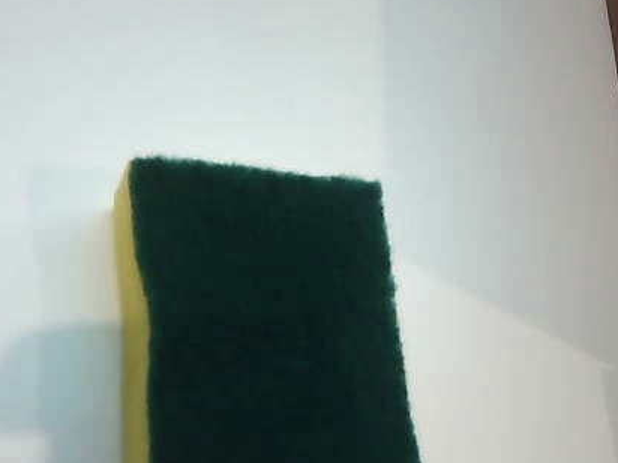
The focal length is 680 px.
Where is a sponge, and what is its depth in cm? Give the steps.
Pixel: (272, 462)
Opposite edges: (123, 385), (403, 365)
Size in pixels = √((403 - 123)² + (385 - 365)²) = 281 px
True size ≈ 7.1 cm
Distance from the camera = focal length × true size / size in pixels = 680 × 7.1 / 281 = 17.2 cm
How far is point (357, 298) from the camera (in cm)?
18.1
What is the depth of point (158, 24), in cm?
20.6
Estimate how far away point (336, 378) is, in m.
0.171
